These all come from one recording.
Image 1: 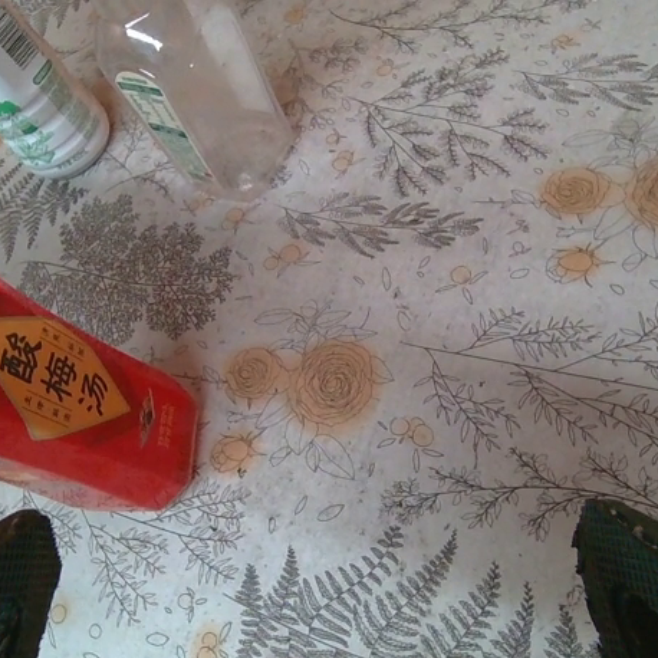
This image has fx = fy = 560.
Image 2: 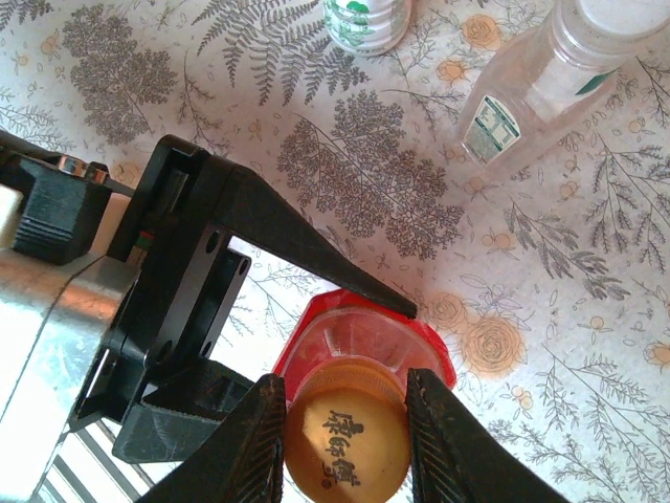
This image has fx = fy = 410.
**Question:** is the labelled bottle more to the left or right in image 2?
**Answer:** Right.

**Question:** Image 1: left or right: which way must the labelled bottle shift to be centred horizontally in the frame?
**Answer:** Right.

